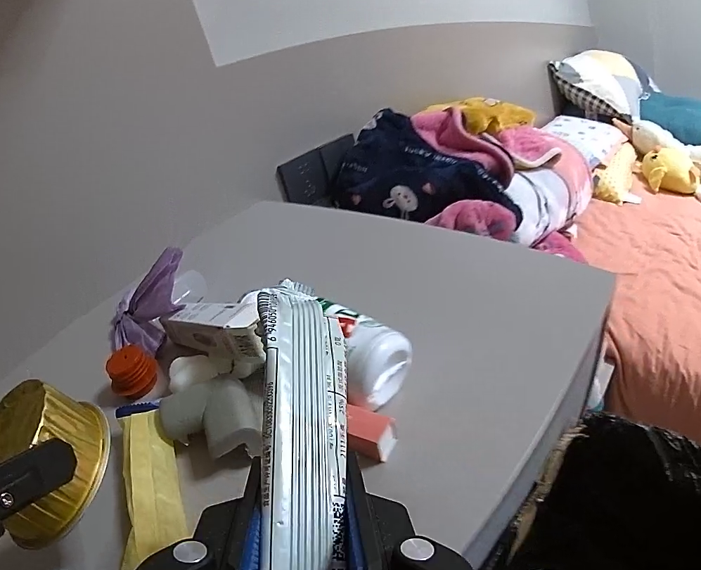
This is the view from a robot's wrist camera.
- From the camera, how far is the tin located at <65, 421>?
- 140 mm
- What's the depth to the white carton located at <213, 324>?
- 275 mm
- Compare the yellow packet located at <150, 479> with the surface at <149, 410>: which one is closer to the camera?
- the yellow packet located at <150, 479>
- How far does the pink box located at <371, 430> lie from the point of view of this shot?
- 225 mm
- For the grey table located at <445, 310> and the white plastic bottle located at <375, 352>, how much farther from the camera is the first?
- 83 mm
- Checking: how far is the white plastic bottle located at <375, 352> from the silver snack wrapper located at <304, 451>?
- 155 mm
